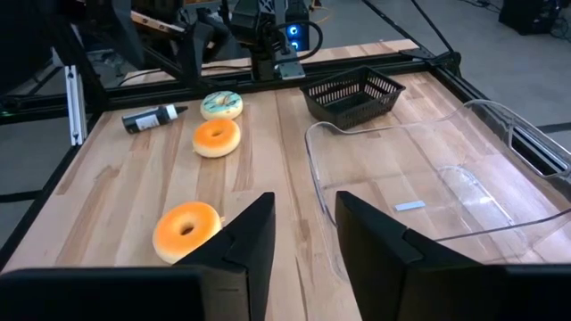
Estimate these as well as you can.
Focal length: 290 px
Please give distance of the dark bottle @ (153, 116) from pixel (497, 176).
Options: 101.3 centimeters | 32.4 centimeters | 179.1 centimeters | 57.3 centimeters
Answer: 57.3 centimeters
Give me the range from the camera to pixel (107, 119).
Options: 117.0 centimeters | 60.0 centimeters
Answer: 60.0 centimeters
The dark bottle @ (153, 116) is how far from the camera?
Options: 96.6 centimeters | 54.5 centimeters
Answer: 54.5 centimeters
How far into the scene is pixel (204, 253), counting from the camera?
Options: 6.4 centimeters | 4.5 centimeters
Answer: 6.4 centimeters
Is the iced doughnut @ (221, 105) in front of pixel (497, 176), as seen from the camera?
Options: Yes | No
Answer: No
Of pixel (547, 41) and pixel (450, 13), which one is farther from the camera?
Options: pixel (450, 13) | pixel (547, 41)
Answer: pixel (450, 13)
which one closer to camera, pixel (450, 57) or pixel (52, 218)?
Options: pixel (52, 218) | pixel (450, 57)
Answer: pixel (52, 218)
